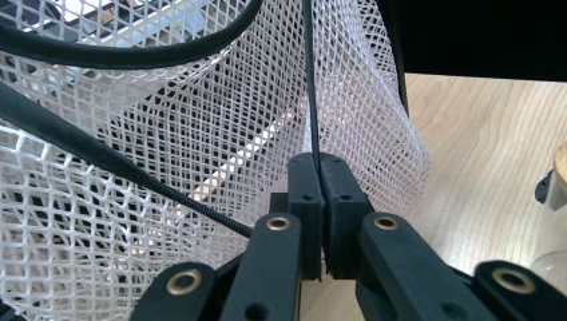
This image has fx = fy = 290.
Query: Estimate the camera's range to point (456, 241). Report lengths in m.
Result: Roughly 0.273 metres from the viewpoint.
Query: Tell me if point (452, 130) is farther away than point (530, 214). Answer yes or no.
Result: yes
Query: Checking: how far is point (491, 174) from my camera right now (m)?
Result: Its depth is about 0.310 metres.
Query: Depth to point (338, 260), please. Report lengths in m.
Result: Estimated at 0.084 metres.
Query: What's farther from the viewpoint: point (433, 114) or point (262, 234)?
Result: That's point (433, 114).
